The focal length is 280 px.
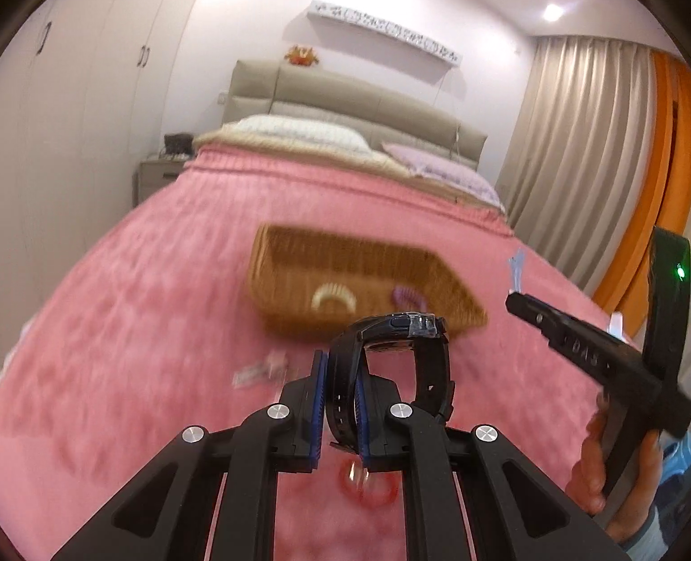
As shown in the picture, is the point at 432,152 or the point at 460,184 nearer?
the point at 460,184

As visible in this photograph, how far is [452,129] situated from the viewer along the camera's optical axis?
173.6 centimetres

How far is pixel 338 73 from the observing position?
146.2 centimetres

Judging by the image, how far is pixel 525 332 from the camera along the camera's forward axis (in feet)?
1.443

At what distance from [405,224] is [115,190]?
60.26 inches

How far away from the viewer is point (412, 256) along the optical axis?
1.448 ft

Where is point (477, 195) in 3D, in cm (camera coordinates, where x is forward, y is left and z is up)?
(142.6, -76.6, 49.7)

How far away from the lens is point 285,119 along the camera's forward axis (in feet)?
3.874

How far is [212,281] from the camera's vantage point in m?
0.327

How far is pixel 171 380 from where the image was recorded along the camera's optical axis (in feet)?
0.638

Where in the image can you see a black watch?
(387,352)

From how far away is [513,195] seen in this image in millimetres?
2059

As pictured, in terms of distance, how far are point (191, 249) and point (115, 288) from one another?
0.143 metres

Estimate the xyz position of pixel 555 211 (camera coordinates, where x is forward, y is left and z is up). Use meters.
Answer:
(1.606, -1.594, 0.536)

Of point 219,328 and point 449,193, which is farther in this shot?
point 449,193

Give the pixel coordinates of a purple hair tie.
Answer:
[409, 298]

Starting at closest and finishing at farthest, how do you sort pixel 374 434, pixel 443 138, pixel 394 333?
pixel 374 434 < pixel 394 333 < pixel 443 138

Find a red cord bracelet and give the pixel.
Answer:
(368, 482)

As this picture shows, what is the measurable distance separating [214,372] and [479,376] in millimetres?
304

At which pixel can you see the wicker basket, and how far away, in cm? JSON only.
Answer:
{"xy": [297, 272], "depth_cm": 39.1}

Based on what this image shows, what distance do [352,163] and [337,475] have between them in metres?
1.223
